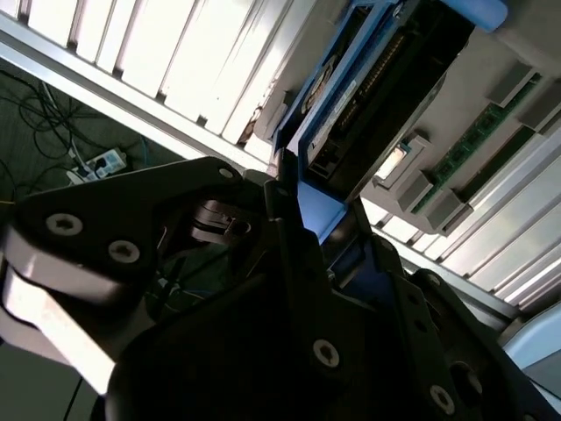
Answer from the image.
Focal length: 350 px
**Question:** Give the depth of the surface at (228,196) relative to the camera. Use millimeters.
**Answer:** 108 millimeters

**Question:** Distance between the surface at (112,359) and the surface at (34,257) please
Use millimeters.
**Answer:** 24 millimeters

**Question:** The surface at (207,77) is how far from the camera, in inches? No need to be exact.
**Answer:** 11 inches

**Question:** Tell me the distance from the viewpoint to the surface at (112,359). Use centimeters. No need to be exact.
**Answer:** 6 centimeters

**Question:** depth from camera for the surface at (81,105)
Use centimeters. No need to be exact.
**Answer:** 117 centimeters

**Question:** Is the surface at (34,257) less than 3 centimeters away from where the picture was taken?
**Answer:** No

